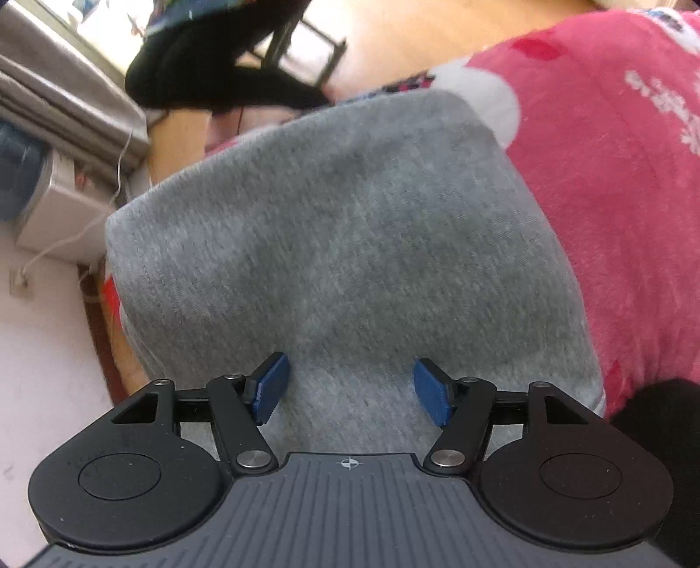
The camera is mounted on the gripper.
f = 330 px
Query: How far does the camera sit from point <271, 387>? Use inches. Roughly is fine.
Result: 4 inches
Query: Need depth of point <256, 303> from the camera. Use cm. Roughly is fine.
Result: 13 centimeters
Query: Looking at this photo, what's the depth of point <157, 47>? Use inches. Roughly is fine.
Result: 15 inches
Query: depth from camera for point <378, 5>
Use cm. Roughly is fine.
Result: 83 centimeters
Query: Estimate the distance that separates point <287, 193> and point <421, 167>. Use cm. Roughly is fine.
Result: 6 centimeters
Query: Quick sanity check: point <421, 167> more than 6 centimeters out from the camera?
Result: yes
